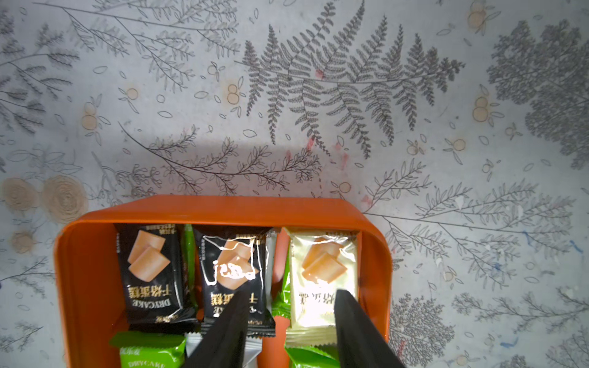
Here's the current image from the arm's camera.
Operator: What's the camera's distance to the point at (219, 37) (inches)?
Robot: Roughly 5.9 inches.
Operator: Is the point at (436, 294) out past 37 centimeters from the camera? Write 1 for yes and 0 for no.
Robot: 0
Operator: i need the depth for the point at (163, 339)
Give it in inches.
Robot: About 5.7 inches from the camera.
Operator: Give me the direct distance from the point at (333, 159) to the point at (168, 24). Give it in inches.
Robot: I get 6.0 inches.
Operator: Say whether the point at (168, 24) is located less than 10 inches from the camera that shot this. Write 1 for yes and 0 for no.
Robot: 1
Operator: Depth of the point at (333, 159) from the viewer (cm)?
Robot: It's 15.8 centimeters away.
